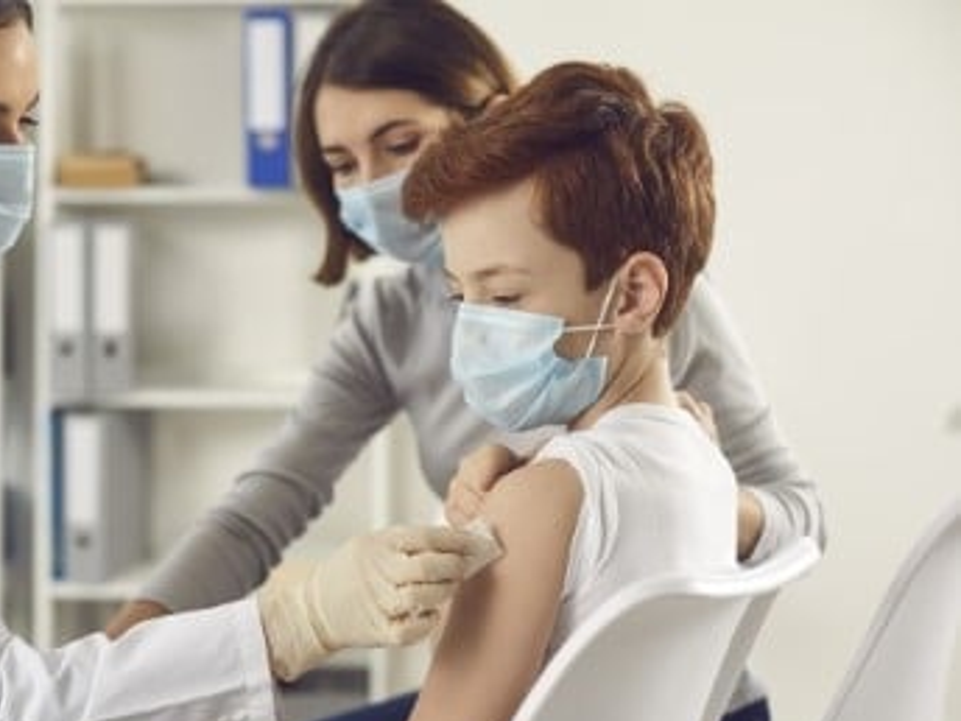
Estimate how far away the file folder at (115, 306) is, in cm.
372.7
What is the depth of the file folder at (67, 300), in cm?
373.6
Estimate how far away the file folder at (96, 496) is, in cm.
380.3
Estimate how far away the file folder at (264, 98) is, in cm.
369.3
